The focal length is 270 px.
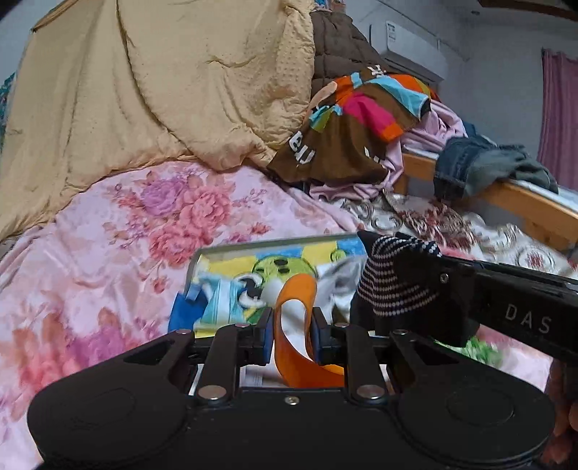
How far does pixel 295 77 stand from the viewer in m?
0.728

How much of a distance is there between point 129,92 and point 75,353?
2.733ft

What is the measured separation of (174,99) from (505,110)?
2841 mm

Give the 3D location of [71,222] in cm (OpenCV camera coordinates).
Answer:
(-52.7, -6.4, 48.2)

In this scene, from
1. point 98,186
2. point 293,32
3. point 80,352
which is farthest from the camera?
point 293,32

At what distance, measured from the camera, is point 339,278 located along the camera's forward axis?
0.326 meters

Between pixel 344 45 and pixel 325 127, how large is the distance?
0.394 m

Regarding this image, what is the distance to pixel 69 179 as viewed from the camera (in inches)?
21.11

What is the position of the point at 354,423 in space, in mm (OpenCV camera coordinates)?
(13, 38, 49)

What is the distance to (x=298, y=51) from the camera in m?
0.698

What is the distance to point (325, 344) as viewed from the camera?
101 mm

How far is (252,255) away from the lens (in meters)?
0.502

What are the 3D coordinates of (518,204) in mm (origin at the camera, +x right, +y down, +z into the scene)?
(465, -93, 407)

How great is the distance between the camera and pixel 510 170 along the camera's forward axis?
0.407 meters

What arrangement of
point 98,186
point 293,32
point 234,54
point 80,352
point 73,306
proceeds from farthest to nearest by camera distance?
point 234,54 → point 293,32 → point 98,186 → point 73,306 → point 80,352

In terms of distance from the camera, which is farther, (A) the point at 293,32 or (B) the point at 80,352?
(A) the point at 293,32

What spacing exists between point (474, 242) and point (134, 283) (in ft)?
1.963

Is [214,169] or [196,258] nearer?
[196,258]

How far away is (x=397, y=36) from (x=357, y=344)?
1896 mm

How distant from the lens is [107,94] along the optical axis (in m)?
0.618

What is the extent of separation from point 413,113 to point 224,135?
52.6 centimetres

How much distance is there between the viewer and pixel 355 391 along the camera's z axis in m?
0.060

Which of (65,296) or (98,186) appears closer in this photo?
(65,296)
